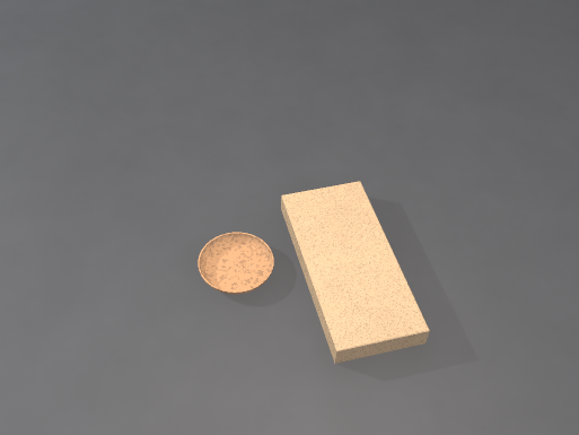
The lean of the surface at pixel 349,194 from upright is 90°.
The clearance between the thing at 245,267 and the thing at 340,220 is 2.6 cm.
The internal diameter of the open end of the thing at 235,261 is 7.3 cm.
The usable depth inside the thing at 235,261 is 0.9 cm.
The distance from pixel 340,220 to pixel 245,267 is 10.8 cm.
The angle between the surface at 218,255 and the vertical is 89°.
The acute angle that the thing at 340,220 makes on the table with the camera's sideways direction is 75°.
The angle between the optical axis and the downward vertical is 41°.
